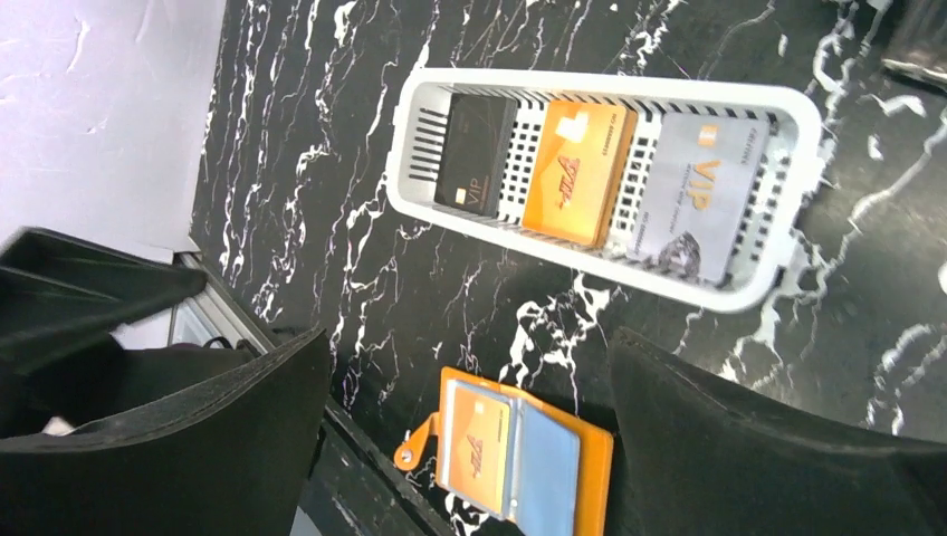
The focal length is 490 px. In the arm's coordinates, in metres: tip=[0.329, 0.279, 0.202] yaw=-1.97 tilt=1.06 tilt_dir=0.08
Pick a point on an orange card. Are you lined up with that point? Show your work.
Orange card: pixel (478, 448)
Where the gripper would land if it went straight down: (663, 304)
Offset right in the image ≈ -0.137 m
Offset up in the image ≈ -0.114 m
Image right, in the arm's axes = (cos(yaw), sin(yaw)) = (cos(-1.97), sin(-1.97)) = (-0.389, -0.921)
Image up, in the arm's axes = (-sin(yaw), cos(yaw)) = (0.921, -0.389)
Move = offset right * image right + offset up * image up = -0.137 * (-0.389, -0.921) + (-0.114) * (0.921, -0.389) = (-0.052, 0.171) m
New position = tip + move = (0.329, 0.279) + (-0.052, 0.171) = (0.277, 0.450) m
Length of the move = sqrt((-0.052)^2 + 0.171^2) = 0.179 m
Lined up (within 0.02 m)? 0.179 >= 0.02, so no
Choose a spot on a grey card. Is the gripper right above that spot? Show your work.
Grey card: pixel (697, 206)
Where the gripper would land if it went straight down: (663, 304)
Offset right in the image ≈ 0.025 m
Offset up in the image ≈ 0.055 m
Image right, in the arm's axes = (cos(yaw), sin(yaw)) = (cos(-1.97), sin(-1.97)) = (-0.389, -0.921)
Image up, in the arm's axes = (-sin(yaw), cos(yaw)) = (0.921, -0.389)
Move = offset right * image right + offset up * image up = 0.025 * (-0.389, -0.921) + 0.055 * (0.921, -0.389) = (0.041, -0.044) m
New position = tip + move = (0.329, 0.279) + (0.041, -0.044) = (0.370, 0.235) m
Length of the move = sqrt(0.041^2 + (-0.044)^2) = 0.060 m
Lined up (within 0.02 m)? 0.060 >= 0.02, so no
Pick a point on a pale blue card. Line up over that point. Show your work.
Pale blue card: pixel (547, 475)
Where the gripper would land if it went straight down: (663, 304)
Offset right in the image ≈ -0.072 m
Offset up in the image ≈ -0.116 m
Image right, in the arm's axes = (cos(yaw), sin(yaw)) = (cos(-1.97), sin(-1.97)) = (-0.389, -0.921)
Image up, in the arm's axes = (-sin(yaw), cos(yaw)) = (0.921, -0.389)
Move = offset right * image right + offset up * image up = -0.072 * (-0.389, -0.921) + (-0.116) * (0.921, -0.389) = (-0.079, 0.111) m
New position = tip + move = (0.329, 0.279) + (-0.079, 0.111) = (0.250, 0.390) m
Length of the move = sqrt((-0.079)^2 + 0.111^2) = 0.136 m
Lined up before the move (within 0.02 m)? 0.136 >= 0.02, so no
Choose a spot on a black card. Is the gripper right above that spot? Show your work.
Black card: pixel (474, 168)
Where the gripper would land if it went straight down: (663, 304)
Offset right in the image ≈ -0.132 m
Offset up in the image ≈ 0.099 m
Image right, in the arm's axes = (cos(yaw), sin(yaw)) = (cos(-1.97), sin(-1.97)) = (-0.389, -0.921)
Image up, in the arm's axes = (-sin(yaw), cos(yaw)) = (0.921, -0.389)
Move = offset right * image right + offset up * image up = -0.132 * (-0.389, -0.921) + 0.099 * (0.921, -0.389) = (0.143, 0.083) m
New position = tip + move = (0.329, 0.279) + (0.143, 0.083) = (0.472, 0.362) m
Length of the move = sqrt(0.143^2 + 0.083^2) = 0.165 m
Lined up (within 0.02 m)? 0.165 >= 0.02, so no
